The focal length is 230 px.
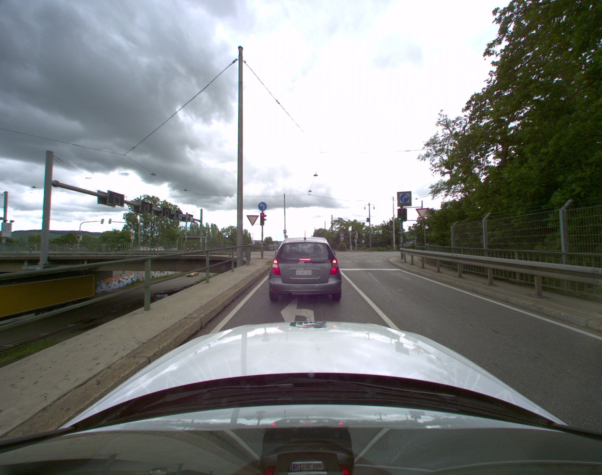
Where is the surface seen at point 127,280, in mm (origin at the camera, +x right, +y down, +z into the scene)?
(-34500, 8482, 43839)

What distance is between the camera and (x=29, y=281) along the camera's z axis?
76.9ft

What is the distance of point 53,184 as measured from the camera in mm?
17111

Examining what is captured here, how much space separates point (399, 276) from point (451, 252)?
120 inches

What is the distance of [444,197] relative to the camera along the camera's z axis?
18.9 meters

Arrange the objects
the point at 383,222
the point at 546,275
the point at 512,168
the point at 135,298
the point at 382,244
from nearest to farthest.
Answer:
the point at 546,275 < the point at 512,168 < the point at 135,298 < the point at 383,222 < the point at 382,244

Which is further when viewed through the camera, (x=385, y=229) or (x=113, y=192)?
(x=385, y=229)

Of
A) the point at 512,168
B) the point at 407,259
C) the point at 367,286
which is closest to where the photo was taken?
the point at 367,286

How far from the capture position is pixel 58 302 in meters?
25.2

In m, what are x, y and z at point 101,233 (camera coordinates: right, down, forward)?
(-52.79, -0.61, 58.32)

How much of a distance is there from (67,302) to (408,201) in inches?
1482

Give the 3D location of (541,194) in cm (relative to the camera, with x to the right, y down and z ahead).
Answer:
(1051, -186, 1002)

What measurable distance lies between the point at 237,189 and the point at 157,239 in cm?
7603

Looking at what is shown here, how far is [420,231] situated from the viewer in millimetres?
44738

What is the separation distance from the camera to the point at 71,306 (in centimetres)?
2669

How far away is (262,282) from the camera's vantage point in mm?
7718

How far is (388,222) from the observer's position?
50.5 metres

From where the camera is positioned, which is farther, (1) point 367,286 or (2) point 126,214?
(2) point 126,214

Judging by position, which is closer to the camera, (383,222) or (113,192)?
(113,192)

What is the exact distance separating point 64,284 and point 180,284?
63.7 feet

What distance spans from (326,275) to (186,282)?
50.2 metres

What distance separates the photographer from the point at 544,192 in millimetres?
9887

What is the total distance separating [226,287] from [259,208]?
988cm
